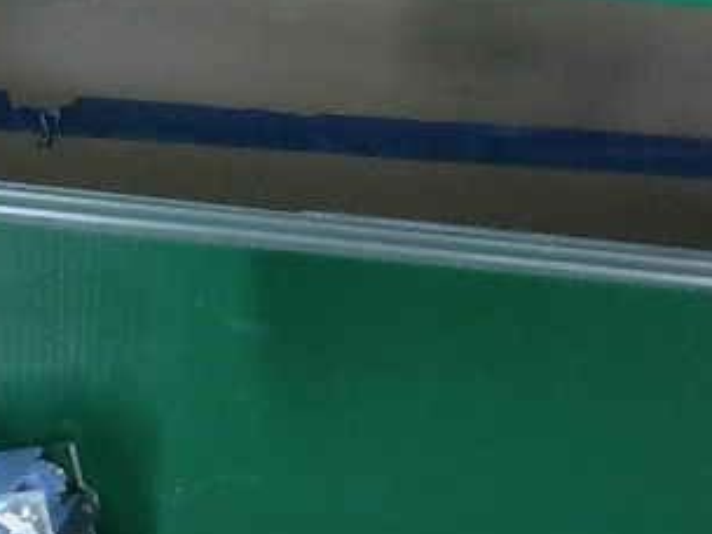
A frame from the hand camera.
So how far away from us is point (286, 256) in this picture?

20.4 cm

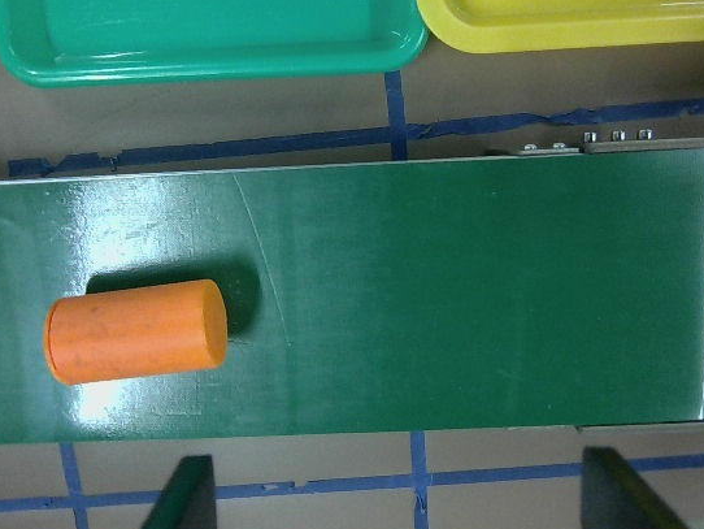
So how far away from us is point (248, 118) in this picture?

37.4 cm

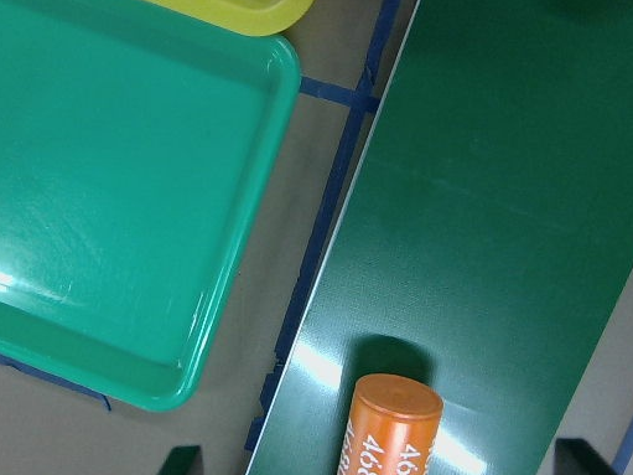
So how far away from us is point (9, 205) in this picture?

39.1 cm

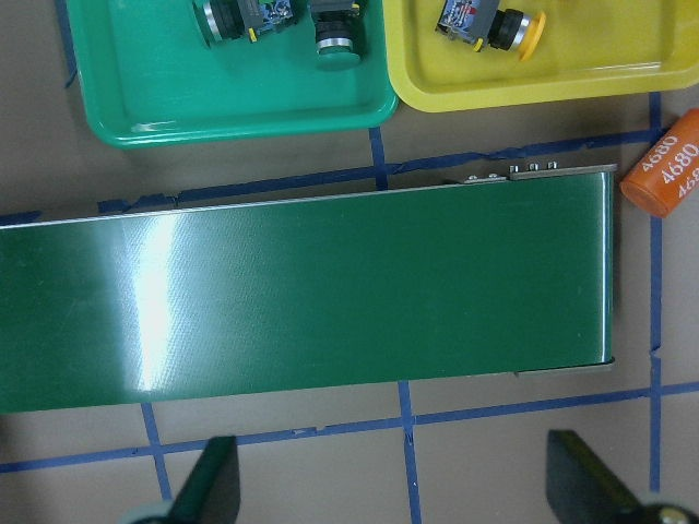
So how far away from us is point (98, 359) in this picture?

40.0 cm

